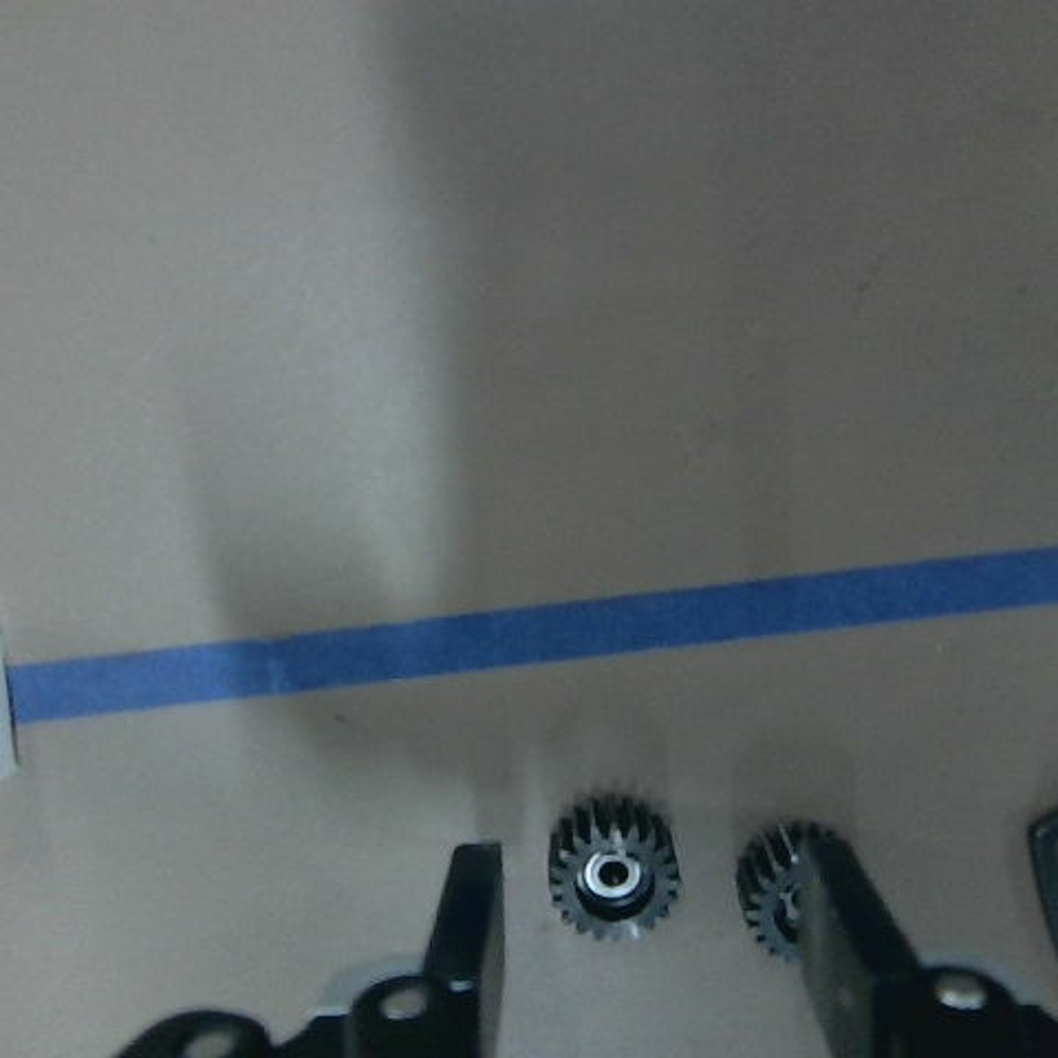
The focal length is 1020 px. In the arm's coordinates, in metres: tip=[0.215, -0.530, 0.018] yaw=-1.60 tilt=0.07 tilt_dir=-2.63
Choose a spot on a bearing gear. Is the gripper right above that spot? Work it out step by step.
Bearing gear: pixel (609, 876)
Going straight down, the gripper lands at: (642, 865)
Offset right in the picture ≈ -0.005 m
Offset up in the picture ≈ -0.002 m
Picture right, in the arm's axes = (cos(yaw), sin(yaw)) = (cos(-1.60), sin(-1.60)) = (-0.029, -1.000)
Picture up, in the arm's axes = (-sin(yaw), cos(yaw)) = (1.000, -0.029)
Move = offset right × picture right + offset up × picture up = -0.005 × (-0.029, -1.000) + (-0.002) × (1.000, -0.029) = (-0.002, 0.005) m
Goal = tip + move = (0.215, -0.530) + (-0.002, 0.005) = (0.213, -0.525) m
Length of the move = √((-0.002)² + 0.005²) = 0.005 m
Lined up (within 0.02 m)? 0.005 < 0.02, so yes
